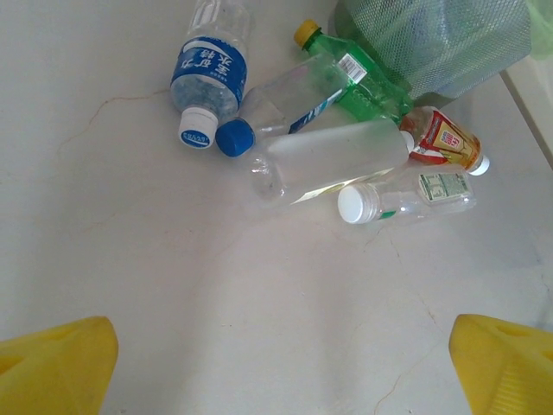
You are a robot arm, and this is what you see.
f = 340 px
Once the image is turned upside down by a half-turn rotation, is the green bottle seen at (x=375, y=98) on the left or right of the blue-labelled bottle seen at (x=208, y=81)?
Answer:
left
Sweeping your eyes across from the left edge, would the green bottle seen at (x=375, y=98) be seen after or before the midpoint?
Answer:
after
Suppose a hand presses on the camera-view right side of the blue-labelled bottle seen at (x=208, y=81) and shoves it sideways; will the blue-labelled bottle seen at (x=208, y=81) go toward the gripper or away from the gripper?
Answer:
away from the gripper
